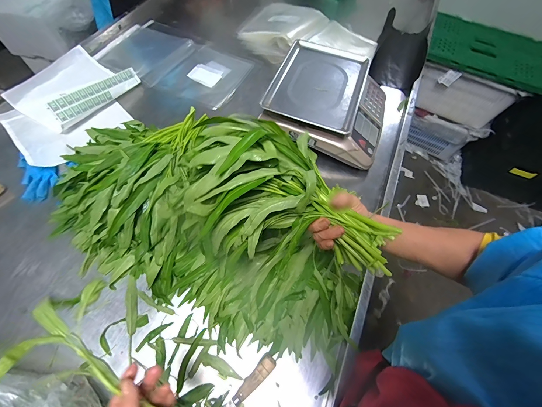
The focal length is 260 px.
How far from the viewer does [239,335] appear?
51.0 cm

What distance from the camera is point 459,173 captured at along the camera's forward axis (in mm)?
1669

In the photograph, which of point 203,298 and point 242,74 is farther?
point 242,74

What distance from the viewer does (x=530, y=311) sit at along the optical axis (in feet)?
0.64

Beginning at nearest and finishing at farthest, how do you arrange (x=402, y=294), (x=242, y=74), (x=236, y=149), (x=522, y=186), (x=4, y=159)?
(x=236, y=149) → (x=4, y=159) → (x=242, y=74) → (x=402, y=294) → (x=522, y=186)

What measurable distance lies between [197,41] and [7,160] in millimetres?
698

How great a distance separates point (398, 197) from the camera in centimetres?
157.0

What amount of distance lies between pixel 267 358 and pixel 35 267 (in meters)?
0.53

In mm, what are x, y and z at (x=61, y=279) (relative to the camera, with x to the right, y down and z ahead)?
(-447, 162, 550)

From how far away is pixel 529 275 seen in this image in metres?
0.23

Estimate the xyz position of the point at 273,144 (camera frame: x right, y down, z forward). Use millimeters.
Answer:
(3, -83, 364)

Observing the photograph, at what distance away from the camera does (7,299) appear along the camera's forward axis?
52.4 centimetres

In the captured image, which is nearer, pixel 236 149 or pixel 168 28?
pixel 236 149

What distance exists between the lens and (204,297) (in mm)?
528

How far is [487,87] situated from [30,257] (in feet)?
6.31

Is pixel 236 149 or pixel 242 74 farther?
pixel 242 74

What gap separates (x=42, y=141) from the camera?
688 mm

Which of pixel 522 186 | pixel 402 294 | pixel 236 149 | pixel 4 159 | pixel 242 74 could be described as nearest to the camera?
pixel 236 149

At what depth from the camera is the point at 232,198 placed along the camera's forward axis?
35.3 cm

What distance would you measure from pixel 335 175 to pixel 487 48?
1.30 meters

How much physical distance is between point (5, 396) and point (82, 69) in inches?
33.64

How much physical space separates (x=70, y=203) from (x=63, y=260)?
12.9 centimetres

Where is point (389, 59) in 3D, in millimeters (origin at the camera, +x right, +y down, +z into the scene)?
(442, -535, 959)
